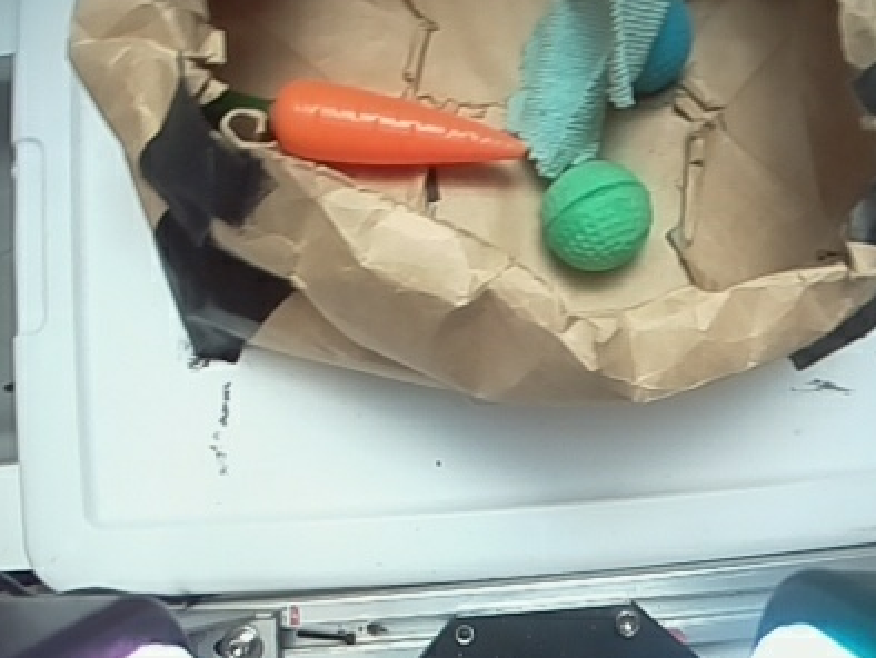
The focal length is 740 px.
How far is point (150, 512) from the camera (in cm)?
28.4
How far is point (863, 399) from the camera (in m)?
0.284
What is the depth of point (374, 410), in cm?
28.6
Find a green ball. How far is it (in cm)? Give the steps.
Position in the image: (594, 203)
Endpoints: (596, 161), (596, 270)
Size in the image = 270 - 161 = 109 px
True size ≈ 3.9 cm
Distance from the camera = focal length * true size / size in the image = 740 * 3.9 / 109 = 26.5 cm
